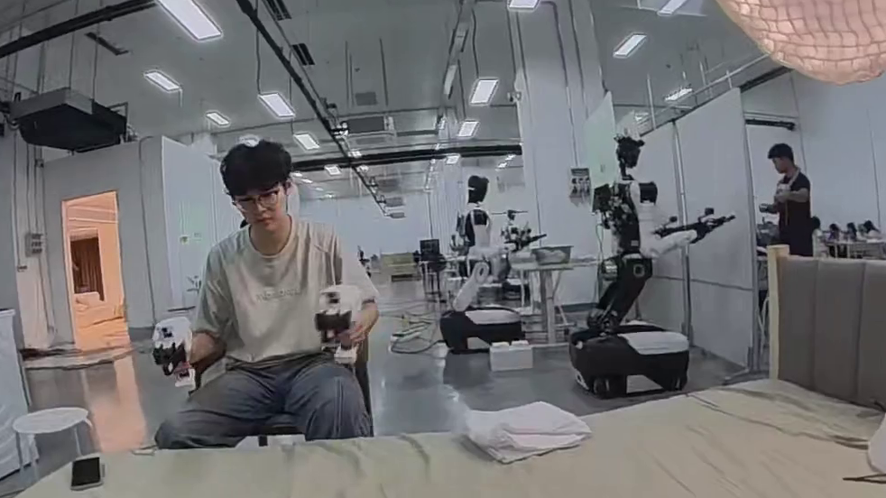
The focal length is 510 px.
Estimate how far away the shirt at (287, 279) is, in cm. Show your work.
True size ≈ 50.8 cm
Opposite edges: (220, 342), (335, 236)
Apparent size = √((335 - 220)² + (342 - 236)²) = 156 px
Depth = focal length · true size / apparent size = 510 · 50.8 / 156 = 166.1 cm
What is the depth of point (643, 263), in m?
2.845
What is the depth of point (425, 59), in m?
7.955
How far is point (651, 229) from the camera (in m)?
2.715
